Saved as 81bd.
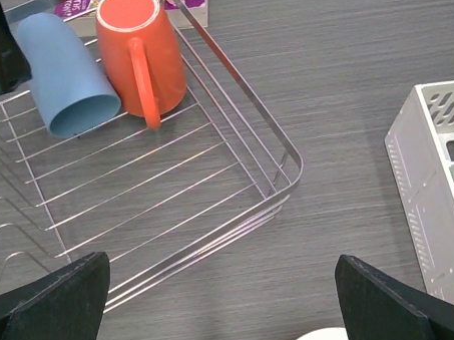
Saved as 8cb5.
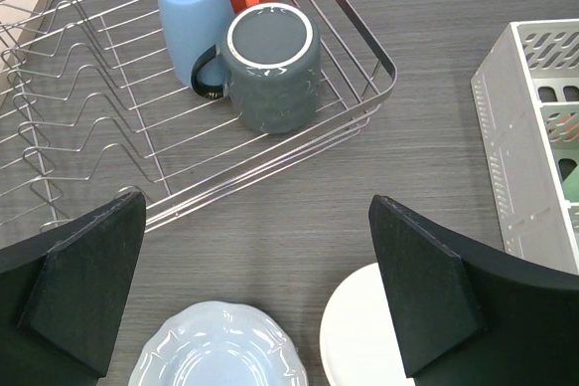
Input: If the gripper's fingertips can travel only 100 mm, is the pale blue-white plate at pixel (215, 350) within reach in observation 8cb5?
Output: No
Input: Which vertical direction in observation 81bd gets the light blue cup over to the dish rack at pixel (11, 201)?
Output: Down
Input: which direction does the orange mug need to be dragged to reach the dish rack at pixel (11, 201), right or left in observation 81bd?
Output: Left
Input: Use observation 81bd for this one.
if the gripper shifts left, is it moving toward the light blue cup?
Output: Yes
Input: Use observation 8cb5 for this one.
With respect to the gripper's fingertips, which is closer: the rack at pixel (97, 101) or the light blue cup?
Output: The light blue cup
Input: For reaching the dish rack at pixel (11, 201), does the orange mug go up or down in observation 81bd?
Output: Down
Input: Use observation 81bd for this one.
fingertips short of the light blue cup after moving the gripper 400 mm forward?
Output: No
